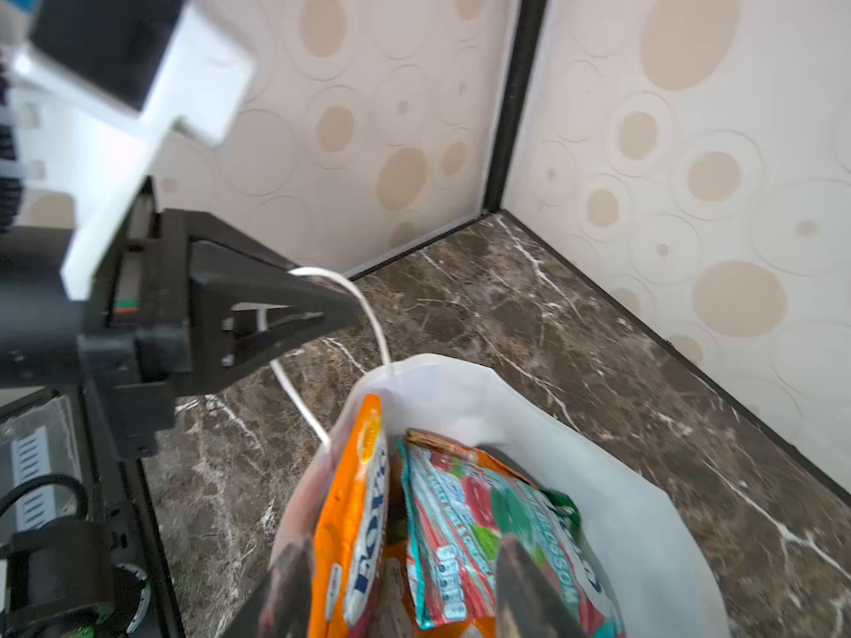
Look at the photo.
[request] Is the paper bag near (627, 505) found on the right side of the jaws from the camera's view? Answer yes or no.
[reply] yes
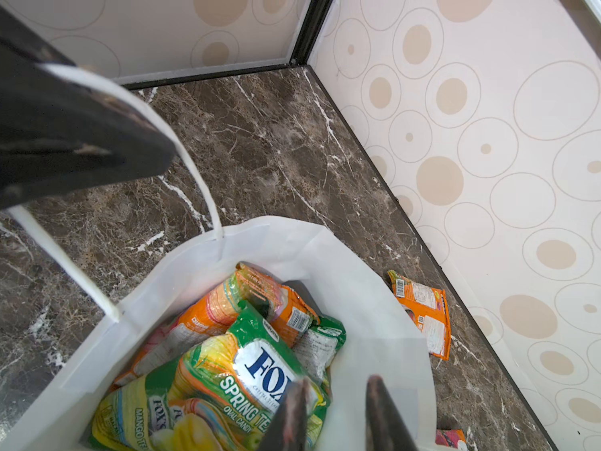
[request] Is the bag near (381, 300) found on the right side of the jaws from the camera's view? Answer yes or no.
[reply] yes
